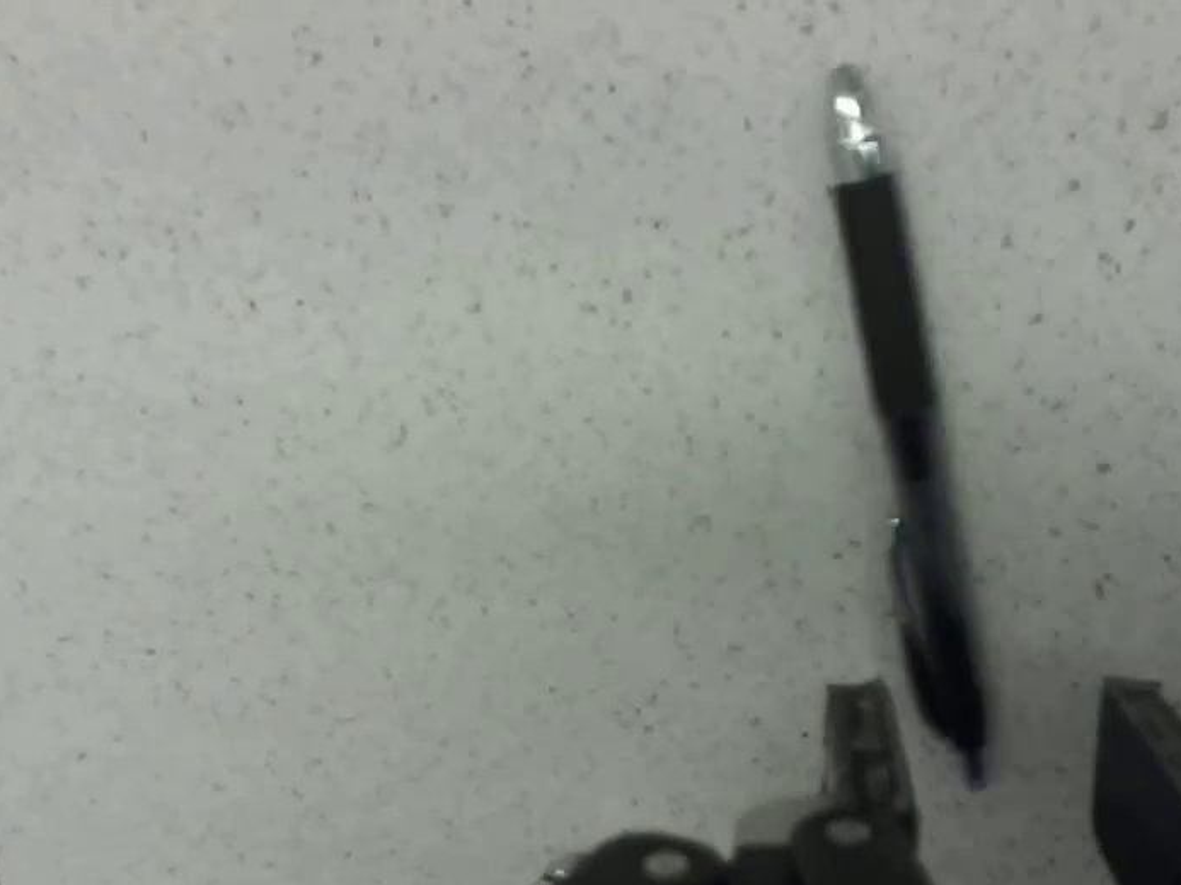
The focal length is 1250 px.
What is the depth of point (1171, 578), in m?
0.245
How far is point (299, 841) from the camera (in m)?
0.316
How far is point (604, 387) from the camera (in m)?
0.250
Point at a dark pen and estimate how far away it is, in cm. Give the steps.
Pixel: (933, 611)
Opposite edges: (853, 67), (952, 743)
Size in the image = sqrt((952 - 853)^2 + (743 - 67)^2) = 683 px
Actual size: about 13.4 cm
Depth = focal length * actual size / size in the image = 1250 * 13.4 / 683 = 24.5 cm
